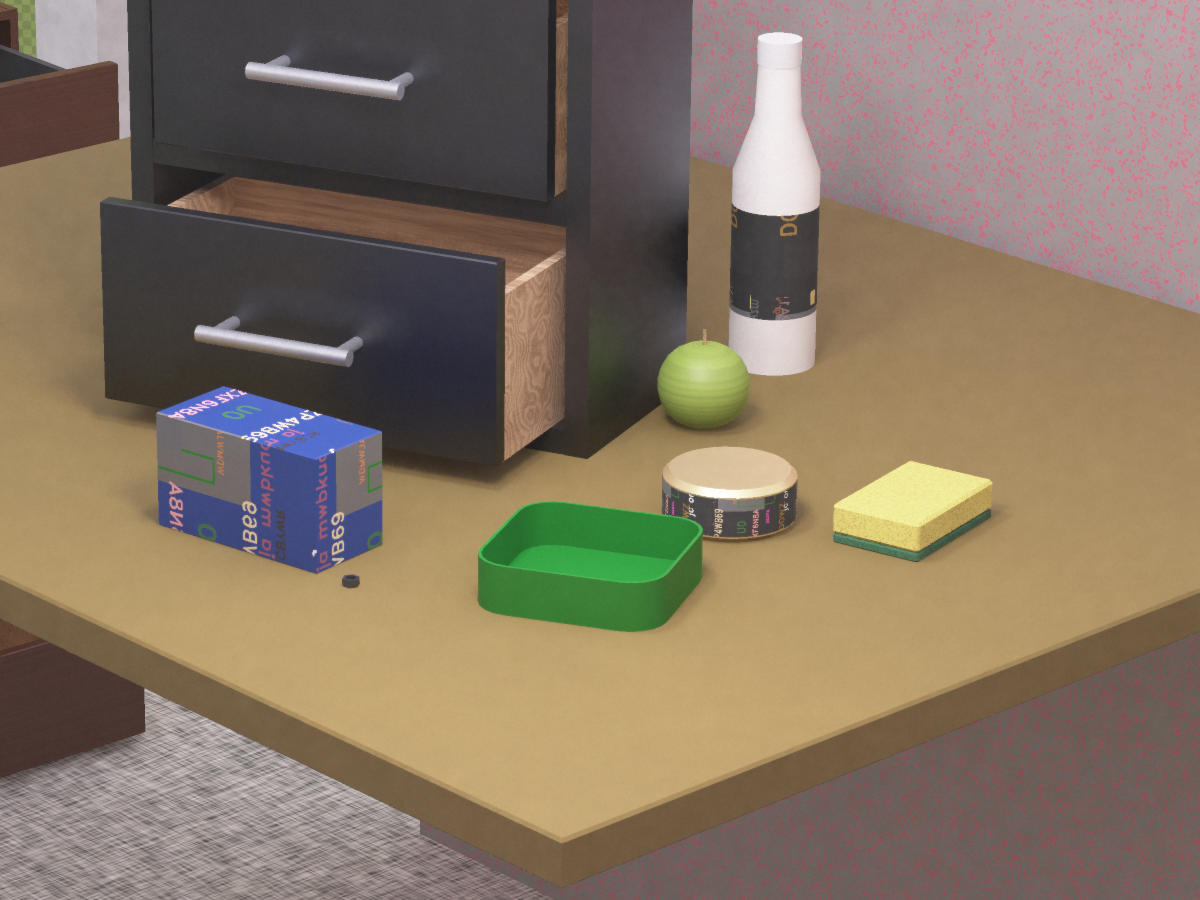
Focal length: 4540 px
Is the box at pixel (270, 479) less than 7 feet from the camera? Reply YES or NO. NO
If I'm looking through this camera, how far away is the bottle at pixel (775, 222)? 10.1 feet
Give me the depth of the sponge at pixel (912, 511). 9.2 feet
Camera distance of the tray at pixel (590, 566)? 9.1 feet
